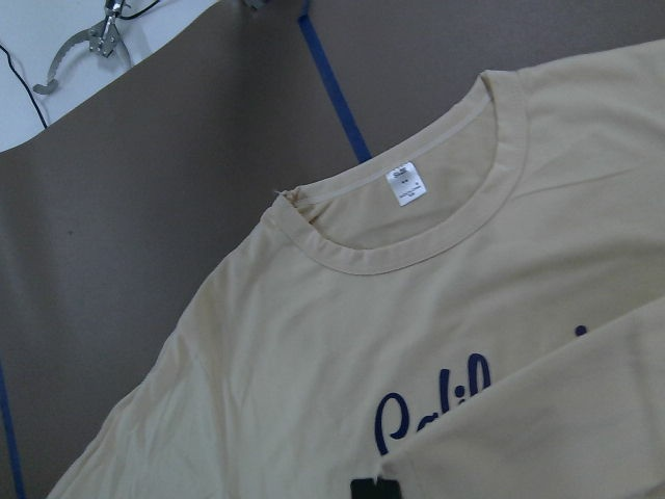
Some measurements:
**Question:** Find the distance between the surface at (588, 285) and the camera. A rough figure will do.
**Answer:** Estimated at 29 cm.

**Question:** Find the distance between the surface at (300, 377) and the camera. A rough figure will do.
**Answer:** Estimated at 34 cm.

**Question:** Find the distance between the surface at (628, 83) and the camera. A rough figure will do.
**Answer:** Estimated at 29 cm.

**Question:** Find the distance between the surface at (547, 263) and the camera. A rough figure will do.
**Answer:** Estimated at 30 cm.

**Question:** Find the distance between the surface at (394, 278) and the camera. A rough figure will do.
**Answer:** Estimated at 33 cm.

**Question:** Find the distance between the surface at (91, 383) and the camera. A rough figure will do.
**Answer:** Estimated at 41 cm.

